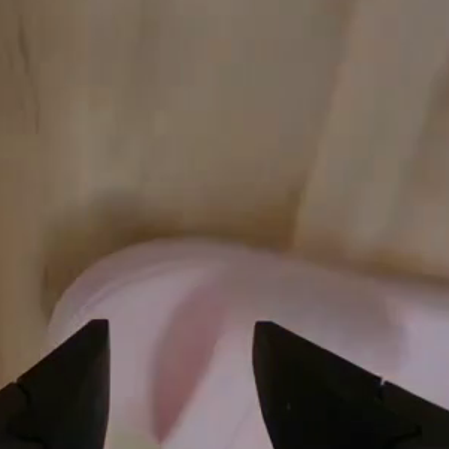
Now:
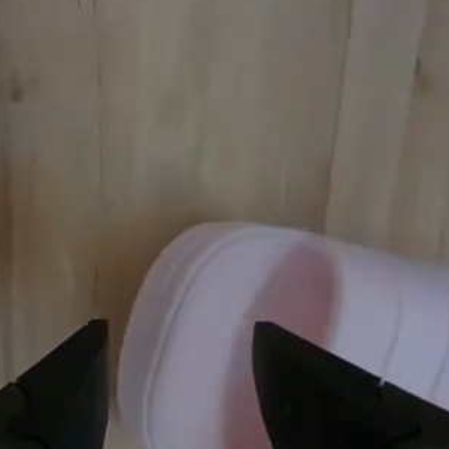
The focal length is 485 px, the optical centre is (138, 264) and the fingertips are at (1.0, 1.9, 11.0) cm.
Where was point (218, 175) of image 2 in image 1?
[165, 198]
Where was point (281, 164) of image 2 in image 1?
[239, 188]
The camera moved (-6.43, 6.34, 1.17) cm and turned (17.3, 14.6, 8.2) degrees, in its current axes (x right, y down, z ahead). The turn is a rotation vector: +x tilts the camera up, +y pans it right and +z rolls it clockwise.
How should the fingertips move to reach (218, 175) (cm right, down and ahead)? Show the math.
Same point in image 1: (165, 198)
Lens distortion: small
Corrected for the turn = (165, 198) rotated by (-17.3, -14.6, -8.2) degrees = (40, 352)
Parallax in x = 40 - 218 = -178 px
Pixels from centre = 40 - 138 = -98 px
Depth = (focal length * move right - pixels from centre * move ahead) / parallax = (485 * (-6.43) - (-98) * 1.17) / (-178) = (-3118.55 - (-114.66)) / (-178) = -3003.89 / (-178) = 16.9 cm
Right of the camera = (x - centre x) * depth / focal length = (218 - 138) * 16.9 / 485 = 2.8 cm
Down from the camera = (y - centre y) * depth / focal length = (175 - 264) * 16.9 / 485 = -3.1 cm
From the fingertips = (right, down, depth) - fingertips = (2.8, -3.1, 16.9) - (1.0, 1.9, 11.0) = (1.8, -5.0, 5.9) cm
Between the fingers? no
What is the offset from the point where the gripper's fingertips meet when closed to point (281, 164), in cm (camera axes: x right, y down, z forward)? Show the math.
Same point in image 1: (239, 188)
Lens distortion: small
Corrected for the turn = (239, 188) rotated by (-17.3, -14.6, -8.2) degrees = (112, 331)
Parallax in x = 112 - 281 = -169 px
Pixels from centre = 112 - 138 = -26 px
Depth = (focal length * move right - pixels from centre * move ahead) / parallax = (485 * (-6.43) - (-26) * 1.17) / (-169) = (-3118.55 - (-30.42)) / (-169) = -3088.13 / (-169) = 18.3 cm
Right of the camera = (x - centre x) * depth / focal length = (281 - 138) * 18.3 / 485 = 5.4 cm
Down from the camera = (y - centre y) * depth / focal length = (164 - 264) * 18.3 / 485 = -3.8 cm
From the fingertips = (right, down, depth) - fingertips = (5.4, -3.8, 18.3) - (1.0, 1.9, 11.0) = (4.4, -5.7, 7.3) cm
Between the fingers? no
